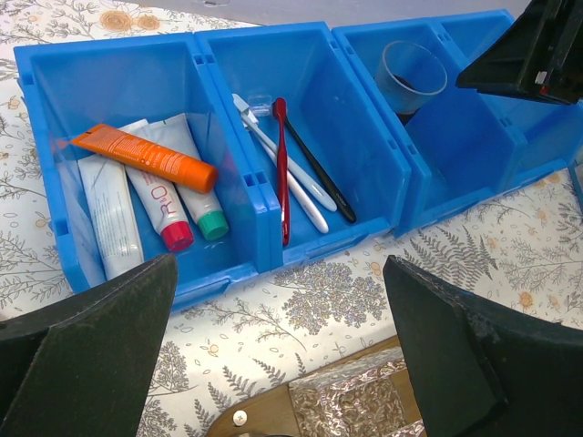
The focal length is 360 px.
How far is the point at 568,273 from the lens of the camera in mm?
489

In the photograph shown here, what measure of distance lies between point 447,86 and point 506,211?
7.93 inches

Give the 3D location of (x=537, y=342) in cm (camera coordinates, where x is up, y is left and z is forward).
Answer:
(-2.1, -4.4, 6.2)

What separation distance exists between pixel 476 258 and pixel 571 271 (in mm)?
155

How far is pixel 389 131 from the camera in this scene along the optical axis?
0.36 m

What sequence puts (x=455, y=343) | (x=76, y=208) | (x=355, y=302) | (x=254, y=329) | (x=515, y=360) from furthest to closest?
(x=355, y=302), (x=254, y=329), (x=76, y=208), (x=455, y=343), (x=515, y=360)

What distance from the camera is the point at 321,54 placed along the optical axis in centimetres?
40.4

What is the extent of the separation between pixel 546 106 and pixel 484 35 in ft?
0.44

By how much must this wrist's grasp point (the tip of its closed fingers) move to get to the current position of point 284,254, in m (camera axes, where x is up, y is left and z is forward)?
(-0.013, -0.002, 0.188)

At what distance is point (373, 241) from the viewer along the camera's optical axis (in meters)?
0.43

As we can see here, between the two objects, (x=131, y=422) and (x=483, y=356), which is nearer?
(x=483, y=356)

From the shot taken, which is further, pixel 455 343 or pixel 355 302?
pixel 355 302

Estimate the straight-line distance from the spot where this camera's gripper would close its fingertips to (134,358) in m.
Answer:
0.07

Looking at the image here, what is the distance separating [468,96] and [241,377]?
0.41 m

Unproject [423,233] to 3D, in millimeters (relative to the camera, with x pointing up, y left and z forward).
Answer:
(-15, -177, 456)

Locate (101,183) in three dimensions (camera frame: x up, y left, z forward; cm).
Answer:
(3.9, 18.3, 35.6)

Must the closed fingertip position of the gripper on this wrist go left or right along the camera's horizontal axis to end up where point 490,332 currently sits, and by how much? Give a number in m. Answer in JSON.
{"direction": "right", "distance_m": 0.045}

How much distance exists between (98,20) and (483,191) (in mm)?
540

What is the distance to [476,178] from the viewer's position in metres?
0.45

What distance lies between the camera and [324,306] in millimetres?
385

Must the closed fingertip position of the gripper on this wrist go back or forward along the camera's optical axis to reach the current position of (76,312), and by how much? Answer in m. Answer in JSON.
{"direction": "back", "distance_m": 0.065}

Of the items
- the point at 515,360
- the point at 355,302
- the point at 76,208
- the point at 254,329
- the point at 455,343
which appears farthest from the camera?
the point at 355,302

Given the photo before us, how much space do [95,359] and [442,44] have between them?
0.50 meters

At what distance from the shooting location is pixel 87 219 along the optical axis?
32.9cm

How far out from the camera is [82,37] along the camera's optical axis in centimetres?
44.9

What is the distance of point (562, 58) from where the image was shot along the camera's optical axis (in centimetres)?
27.3
